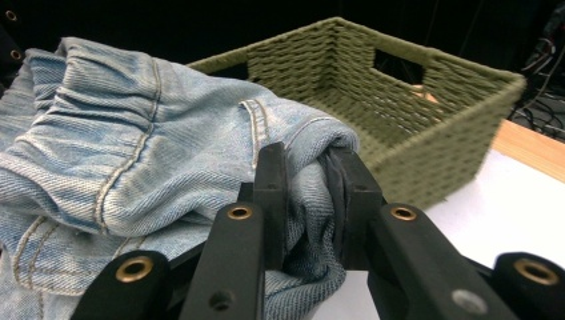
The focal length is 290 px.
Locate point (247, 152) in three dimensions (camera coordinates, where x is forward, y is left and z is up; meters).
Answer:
(0.137, 0.016, 0.003)

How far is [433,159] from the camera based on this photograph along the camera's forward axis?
9.33 inches

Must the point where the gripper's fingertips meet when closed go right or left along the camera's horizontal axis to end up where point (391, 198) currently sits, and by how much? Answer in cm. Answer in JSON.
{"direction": "right", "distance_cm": 8.0}

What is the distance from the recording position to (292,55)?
1.333ft

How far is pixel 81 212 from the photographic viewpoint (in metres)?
0.101

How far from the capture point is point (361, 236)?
79mm

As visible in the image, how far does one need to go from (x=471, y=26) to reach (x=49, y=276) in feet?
4.536

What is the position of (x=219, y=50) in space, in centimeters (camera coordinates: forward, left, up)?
(89.3, 19.4, 33.9)

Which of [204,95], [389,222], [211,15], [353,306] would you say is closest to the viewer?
[389,222]

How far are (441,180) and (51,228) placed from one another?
0.949 ft

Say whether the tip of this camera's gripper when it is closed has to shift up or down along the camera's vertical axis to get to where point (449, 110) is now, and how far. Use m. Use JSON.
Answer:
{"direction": "up", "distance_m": 0.061}

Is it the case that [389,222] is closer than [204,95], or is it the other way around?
[389,222]

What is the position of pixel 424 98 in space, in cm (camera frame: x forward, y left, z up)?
(33.5, -16.5, 7.2)

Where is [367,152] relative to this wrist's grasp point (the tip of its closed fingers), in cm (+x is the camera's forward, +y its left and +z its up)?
(25.3, -9.8, 1.5)

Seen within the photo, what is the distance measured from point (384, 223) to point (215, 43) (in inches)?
35.95

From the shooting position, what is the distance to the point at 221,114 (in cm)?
16.6

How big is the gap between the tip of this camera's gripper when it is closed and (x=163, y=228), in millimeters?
61

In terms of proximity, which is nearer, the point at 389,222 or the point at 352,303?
the point at 389,222

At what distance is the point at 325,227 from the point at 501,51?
4.914 ft

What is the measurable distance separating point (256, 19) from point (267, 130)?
88.5cm

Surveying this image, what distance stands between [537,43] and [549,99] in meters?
0.293

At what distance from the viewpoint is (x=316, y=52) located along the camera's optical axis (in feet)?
1.397

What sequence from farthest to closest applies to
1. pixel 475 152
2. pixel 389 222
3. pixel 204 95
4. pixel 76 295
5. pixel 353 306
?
pixel 475 152 > pixel 353 306 > pixel 204 95 > pixel 76 295 > pixel 389 222

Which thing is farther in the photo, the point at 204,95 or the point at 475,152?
the point at 475,152

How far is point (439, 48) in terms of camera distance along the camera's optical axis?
1.182 metres

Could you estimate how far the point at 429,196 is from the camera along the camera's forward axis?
0.916 ft

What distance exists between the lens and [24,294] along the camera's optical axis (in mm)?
106
